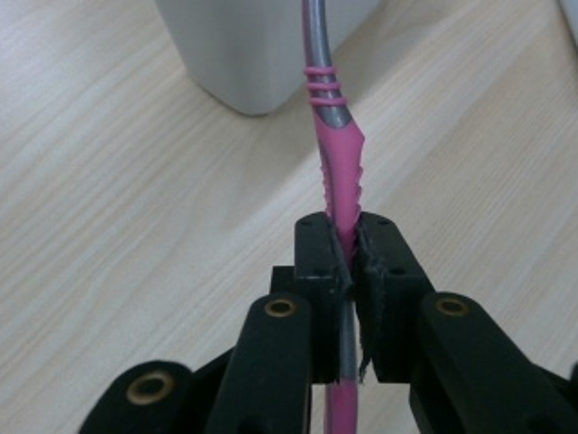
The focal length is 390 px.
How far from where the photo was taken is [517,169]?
217 millimetres

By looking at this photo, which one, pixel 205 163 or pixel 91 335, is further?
pixel 205 163

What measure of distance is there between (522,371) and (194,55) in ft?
0.669

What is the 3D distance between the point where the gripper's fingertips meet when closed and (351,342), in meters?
0.033

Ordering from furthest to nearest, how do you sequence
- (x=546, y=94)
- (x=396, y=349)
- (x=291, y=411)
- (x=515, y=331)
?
(x=546, y=94) → (x=515, y=331) → (x=396, y=349) → (x=291, y=411)

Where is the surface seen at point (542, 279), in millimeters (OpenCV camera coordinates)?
(133, 33, 197)

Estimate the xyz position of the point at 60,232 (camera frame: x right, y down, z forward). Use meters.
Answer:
(-0.121, 0.008, 0.214)

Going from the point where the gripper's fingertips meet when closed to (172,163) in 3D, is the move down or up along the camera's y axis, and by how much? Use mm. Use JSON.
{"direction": "up", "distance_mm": 38}

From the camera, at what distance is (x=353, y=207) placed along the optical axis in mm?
89

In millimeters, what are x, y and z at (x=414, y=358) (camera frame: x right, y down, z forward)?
(23, 26, 72)

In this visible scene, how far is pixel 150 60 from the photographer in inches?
9.74

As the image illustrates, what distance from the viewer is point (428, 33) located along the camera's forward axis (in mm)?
248

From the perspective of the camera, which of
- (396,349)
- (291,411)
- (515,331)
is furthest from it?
(515,331)

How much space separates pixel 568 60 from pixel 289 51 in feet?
0.599

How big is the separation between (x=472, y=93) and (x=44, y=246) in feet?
0.846

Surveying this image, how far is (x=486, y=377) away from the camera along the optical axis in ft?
0.165

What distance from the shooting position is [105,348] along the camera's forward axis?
19.4 cm

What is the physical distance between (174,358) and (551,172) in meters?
0.227

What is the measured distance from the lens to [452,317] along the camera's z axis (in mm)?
63

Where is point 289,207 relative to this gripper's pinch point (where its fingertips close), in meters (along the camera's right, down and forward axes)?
(-0.015, -0.013, 0.101)

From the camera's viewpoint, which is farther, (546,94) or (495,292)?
(546,94)

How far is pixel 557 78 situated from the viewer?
0.235m

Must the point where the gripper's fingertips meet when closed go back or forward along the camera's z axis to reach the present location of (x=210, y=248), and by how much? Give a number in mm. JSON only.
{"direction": "forward", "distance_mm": 95}

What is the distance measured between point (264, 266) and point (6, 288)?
0.131 meters

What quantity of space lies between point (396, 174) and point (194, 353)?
0.142 m

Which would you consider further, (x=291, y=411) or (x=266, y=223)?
(x=266, y=223)

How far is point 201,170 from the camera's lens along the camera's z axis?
0.729 feet
